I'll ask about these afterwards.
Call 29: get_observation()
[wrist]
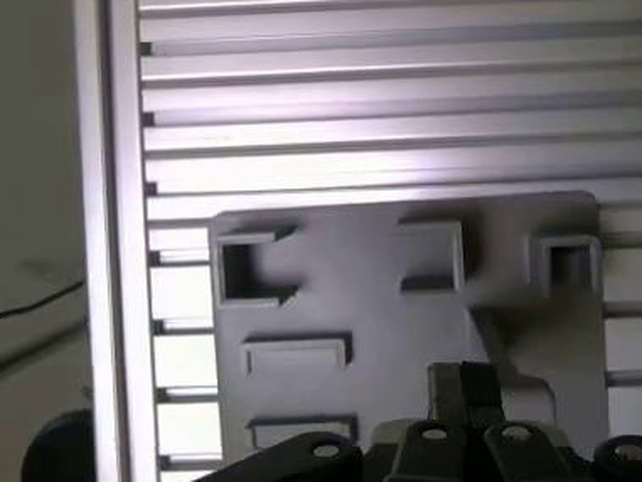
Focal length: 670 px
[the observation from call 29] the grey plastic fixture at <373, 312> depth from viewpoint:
37.3 cm
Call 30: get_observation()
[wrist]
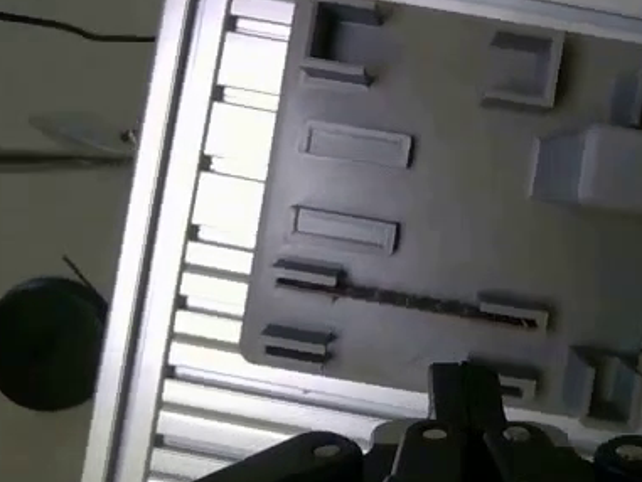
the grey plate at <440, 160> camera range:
35.1 cm
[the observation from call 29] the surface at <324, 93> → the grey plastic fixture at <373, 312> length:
12.5 cm
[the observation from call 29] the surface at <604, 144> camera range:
35.0 cm
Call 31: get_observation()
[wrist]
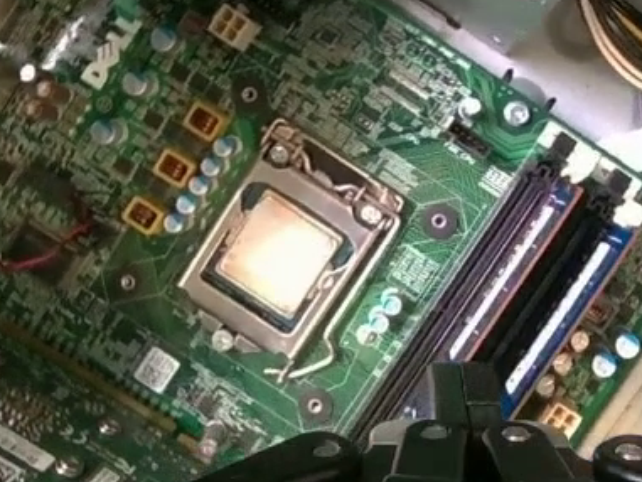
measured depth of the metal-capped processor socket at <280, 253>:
22.1 cm
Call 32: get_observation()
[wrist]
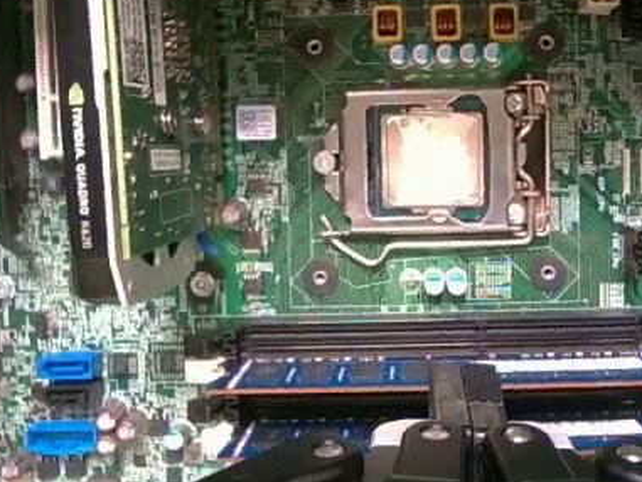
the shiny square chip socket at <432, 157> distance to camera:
20.9 cm
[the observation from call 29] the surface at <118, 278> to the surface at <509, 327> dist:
22.6 cm
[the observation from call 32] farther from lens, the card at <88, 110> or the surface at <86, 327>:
the surface at <86, 327>
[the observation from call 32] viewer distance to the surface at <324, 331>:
22.2 cm
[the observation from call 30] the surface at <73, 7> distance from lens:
118.3 cm
